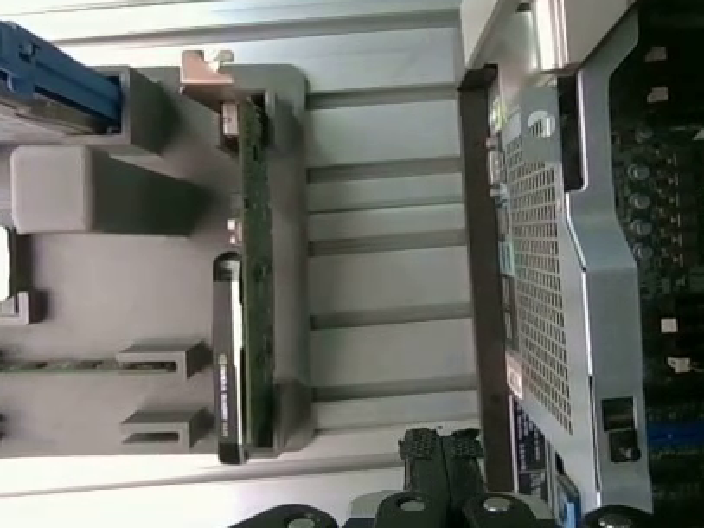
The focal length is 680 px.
(1) Say which is more distant from the camera: the surface at column 528, row 463 or the surface at column 528, row 331. Answer in a sentence.
Solution: That would be the surface at column 528, row 463.
(2) Say which is more distant from the camera: the surface at column 571, row 12 or the surface at column 258, row 227. Answer in a sentence.
Solution: That would be the surface at column 258, row 227.
(3) How much distance separates the camera from the surface at column 73, row 390? Tell me briefly.
Solution: About 37.8 cm.
(4) Looking at this photo, what's the depth of the surface at column 460, row 186? Tell me briefly.
Solution: Close to 36.6 cm.
(5) Camera-to-surface at column 369, row 73 range? Answer in a sentence.
Solution: It's about 36.7 cm away.
(6) How much is the distance from the surface at column 369, row 73 to the surface at column 258, row 227? Tell me briefly.
Solution: About 11.2 cm apart.
